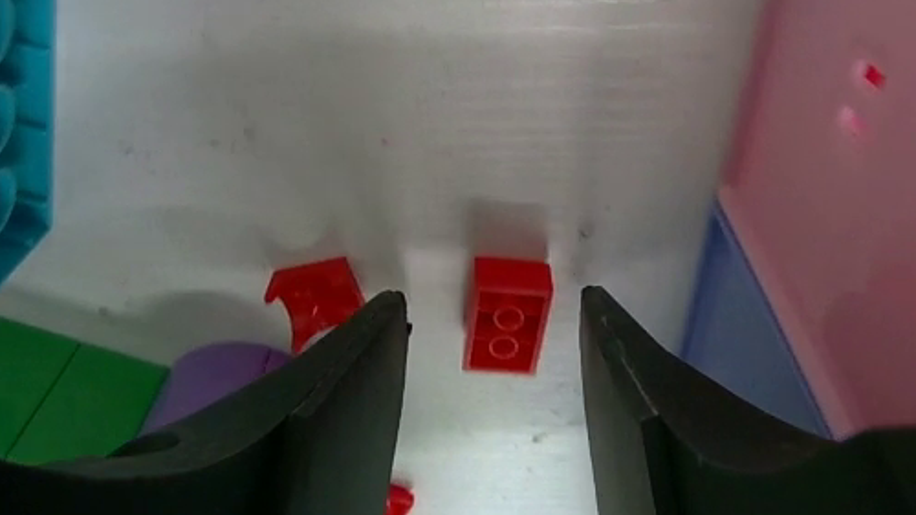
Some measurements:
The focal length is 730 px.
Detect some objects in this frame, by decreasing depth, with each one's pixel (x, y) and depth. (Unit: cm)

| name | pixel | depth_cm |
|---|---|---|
| purple toy block | [207, 374] | 15.5 |
| green toy block | [101, 398] | 15.2 |
| red plastic piece | [317, 297] | 15.1 |
| small red toy brick | [510, 299] | 14.9 |
| blue toy brick | [733, 336] | 13.8 |

